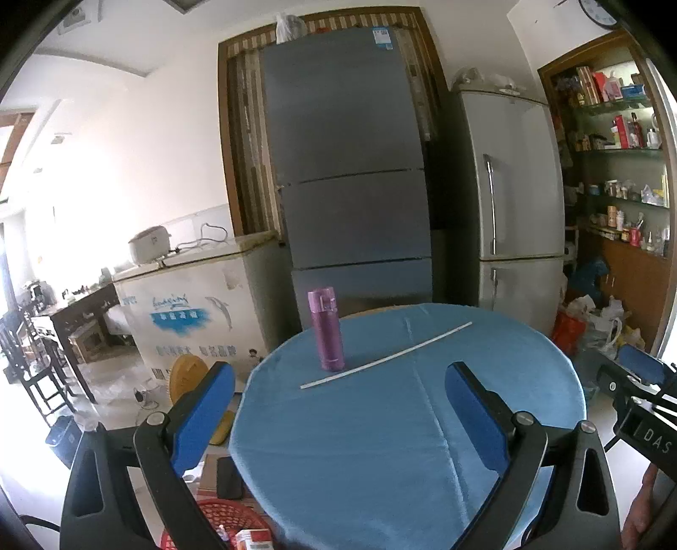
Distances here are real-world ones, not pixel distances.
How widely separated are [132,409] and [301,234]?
170.4 cm

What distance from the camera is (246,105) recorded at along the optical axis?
4.815 feet

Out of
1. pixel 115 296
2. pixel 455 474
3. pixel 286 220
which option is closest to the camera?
pixel 455 474

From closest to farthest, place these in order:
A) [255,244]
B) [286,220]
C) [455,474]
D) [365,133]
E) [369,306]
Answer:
1. [455,474]
2. [365,133]
3. [286,220]
4. [369,306]
5. [255,244]

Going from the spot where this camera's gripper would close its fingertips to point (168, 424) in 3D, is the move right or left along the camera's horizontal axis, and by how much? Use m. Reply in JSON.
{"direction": "left", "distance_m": 0.058}

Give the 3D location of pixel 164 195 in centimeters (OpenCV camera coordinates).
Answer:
(-140.5, -77.0, 164.8)

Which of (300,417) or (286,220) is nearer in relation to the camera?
(300,417)

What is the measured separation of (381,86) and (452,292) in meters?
1.26

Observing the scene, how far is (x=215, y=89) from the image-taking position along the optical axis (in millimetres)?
1360

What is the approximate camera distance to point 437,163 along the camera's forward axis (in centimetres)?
149.1

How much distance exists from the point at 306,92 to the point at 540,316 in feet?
4.85

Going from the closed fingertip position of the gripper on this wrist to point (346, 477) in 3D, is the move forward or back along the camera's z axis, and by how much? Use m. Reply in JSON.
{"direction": "forward", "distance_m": 0.226}

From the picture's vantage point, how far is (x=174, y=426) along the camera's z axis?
66mm

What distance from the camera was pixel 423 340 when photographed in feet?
2.40

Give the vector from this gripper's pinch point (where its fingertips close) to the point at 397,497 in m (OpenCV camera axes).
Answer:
(0.092, 0.287, 0.172)

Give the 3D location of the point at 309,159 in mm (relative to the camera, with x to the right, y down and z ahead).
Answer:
(-110, -496, 889)

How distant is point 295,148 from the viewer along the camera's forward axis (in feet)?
2.88

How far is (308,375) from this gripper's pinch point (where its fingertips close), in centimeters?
55.9

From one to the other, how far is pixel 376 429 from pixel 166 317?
133.1cm

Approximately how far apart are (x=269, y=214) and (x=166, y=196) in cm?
93.5

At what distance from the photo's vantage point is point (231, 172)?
1.56m

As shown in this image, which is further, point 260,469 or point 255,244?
point 255,244

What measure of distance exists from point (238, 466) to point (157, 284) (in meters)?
1.20

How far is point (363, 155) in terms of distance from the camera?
86.6cm

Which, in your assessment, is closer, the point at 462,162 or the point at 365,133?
the point at 365,133

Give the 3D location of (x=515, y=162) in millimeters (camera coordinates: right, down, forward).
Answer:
(753, -545, 817)

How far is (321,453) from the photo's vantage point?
1.348 feet
